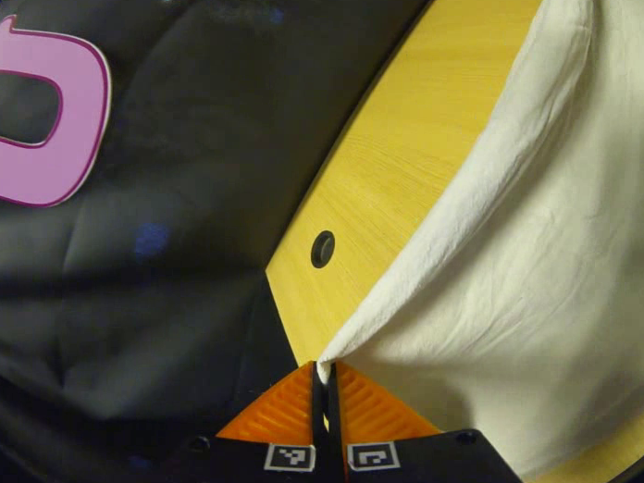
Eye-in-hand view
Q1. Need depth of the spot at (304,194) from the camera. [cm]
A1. 52.3 cm

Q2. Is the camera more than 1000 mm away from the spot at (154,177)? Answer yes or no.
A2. no

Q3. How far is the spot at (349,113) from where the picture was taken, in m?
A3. 0.469 m

